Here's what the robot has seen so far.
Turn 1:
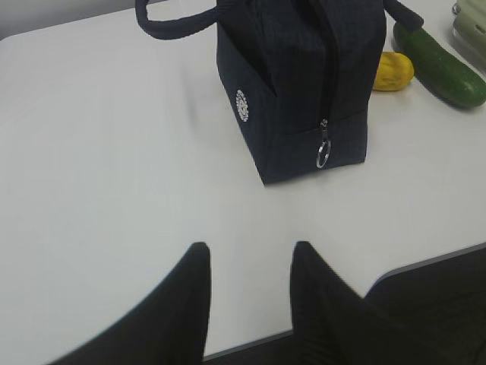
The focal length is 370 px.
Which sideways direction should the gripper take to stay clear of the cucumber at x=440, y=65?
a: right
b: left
b: left
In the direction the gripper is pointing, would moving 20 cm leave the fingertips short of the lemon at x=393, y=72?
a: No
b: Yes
b: Yes
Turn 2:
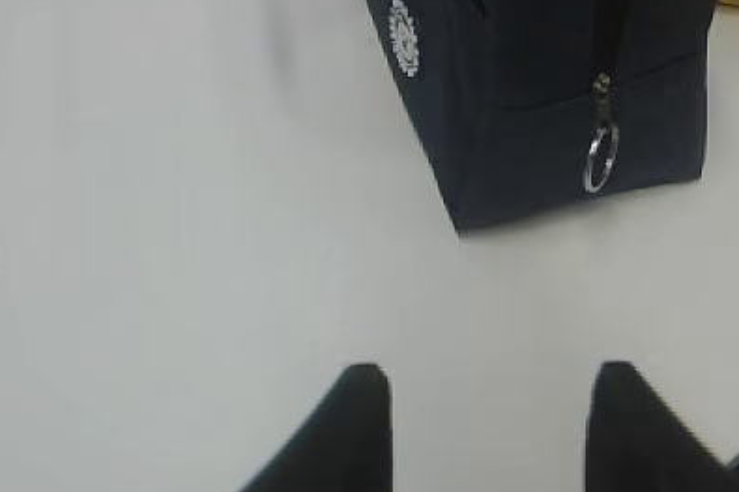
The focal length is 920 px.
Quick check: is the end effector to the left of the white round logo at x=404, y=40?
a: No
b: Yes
a: No
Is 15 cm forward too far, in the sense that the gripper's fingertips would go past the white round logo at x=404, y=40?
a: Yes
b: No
b: No
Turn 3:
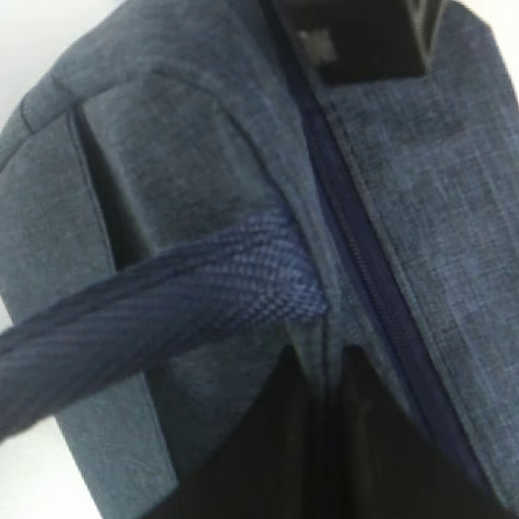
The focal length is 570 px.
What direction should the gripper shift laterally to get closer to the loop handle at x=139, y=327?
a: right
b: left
b: left
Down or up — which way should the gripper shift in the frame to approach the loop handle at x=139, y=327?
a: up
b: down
a: up
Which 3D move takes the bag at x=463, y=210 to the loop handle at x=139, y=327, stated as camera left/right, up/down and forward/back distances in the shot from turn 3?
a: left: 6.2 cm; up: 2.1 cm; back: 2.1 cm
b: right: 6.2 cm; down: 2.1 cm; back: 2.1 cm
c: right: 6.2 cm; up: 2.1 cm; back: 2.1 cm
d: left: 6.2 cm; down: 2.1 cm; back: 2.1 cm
d: left: 6.2 cm; down: 2.1 cm; back: 2.1 cm
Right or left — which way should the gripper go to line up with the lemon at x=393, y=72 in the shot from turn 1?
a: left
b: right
b: right
